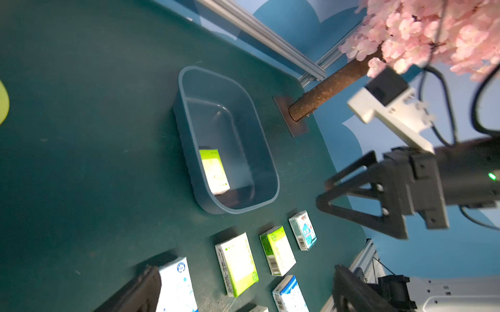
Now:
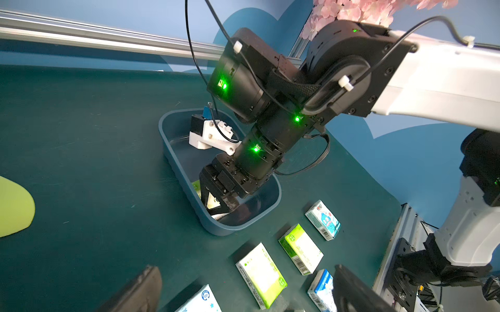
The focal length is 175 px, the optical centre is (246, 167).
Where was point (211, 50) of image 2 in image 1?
[248, 20]
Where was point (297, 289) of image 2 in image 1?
[263, 287]
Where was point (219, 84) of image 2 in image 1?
moved
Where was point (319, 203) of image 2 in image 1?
[305, 213]
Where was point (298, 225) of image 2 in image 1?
[281, 227]
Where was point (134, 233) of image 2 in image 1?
[120, 179]
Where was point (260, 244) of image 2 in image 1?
[244, 234]
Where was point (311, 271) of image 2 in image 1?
[282, 274]
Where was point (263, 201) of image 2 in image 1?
[257, 193]
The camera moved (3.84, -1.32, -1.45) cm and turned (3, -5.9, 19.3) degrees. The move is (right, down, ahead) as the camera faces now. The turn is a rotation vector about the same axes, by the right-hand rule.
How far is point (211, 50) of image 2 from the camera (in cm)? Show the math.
In image 1: (248, 20)
Lens distortion: small, but non-square pixels can throw off triangulation
Depth ≈ 48.1 cm
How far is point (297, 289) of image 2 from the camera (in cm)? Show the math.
In image 1: (263, 287)
Lens distortion: small, but non-square pixels can throw off triangulation
Depth ≈ 30.4 cm
